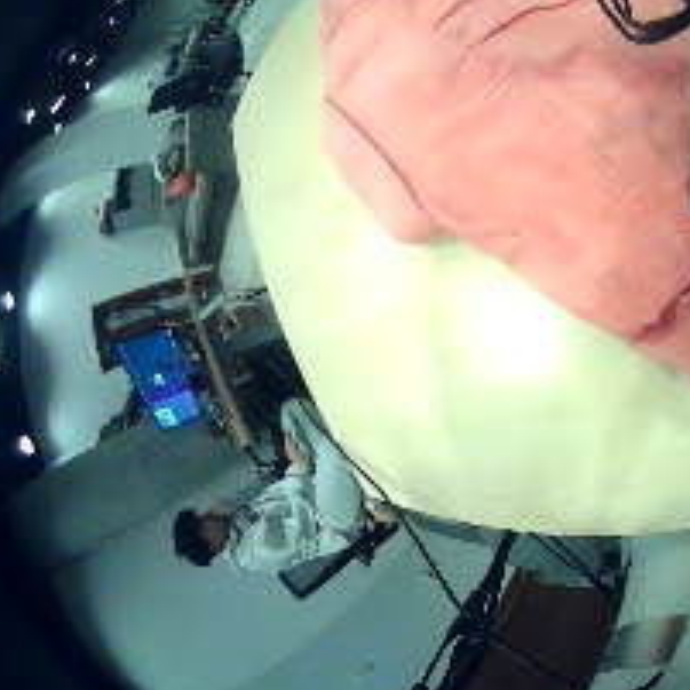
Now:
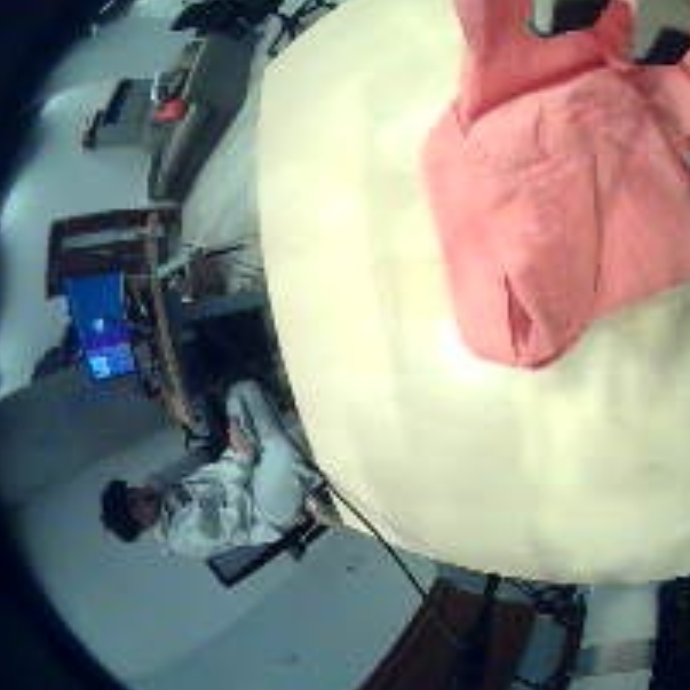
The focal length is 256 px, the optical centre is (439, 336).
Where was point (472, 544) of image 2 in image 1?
[465, 489]
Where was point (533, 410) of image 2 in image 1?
[448, 294]
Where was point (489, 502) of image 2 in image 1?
[456, 425]
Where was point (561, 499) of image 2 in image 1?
[522, 402]
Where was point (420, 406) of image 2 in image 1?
[370, 333]
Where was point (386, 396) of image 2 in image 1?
[348, 335]
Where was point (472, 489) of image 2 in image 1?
[436, 411]
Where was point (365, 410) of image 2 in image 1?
[341, 357]
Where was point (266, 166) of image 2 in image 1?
[247, 194]
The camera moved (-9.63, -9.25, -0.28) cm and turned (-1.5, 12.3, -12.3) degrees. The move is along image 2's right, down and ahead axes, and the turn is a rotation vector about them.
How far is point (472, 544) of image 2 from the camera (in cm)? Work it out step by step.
Match in image 1: (465, 489)
Lens distortion: too large to triangulate
Estimated depth ≈ 24.6 cm
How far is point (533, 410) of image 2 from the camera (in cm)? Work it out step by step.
Match in image 1: (448, 294)
Lens distortion: small
Corrected for the turn = (448, 294) rotated by (1.5, -12.3, 12.3) degrees = (403, 284)
Disparity in x = 403 - 533 = -130 px
Pixels from centre = 403 - 439 = -36 px
Depth = (focal length * move right - pixels from centre * move ahead) / disparity = (256 * (-9.63) - (-36) * (-0.28)) / (-130) = (-2465.28 - 10.08) / (-130) = -2475.36 / (-130) = 19.0 cm
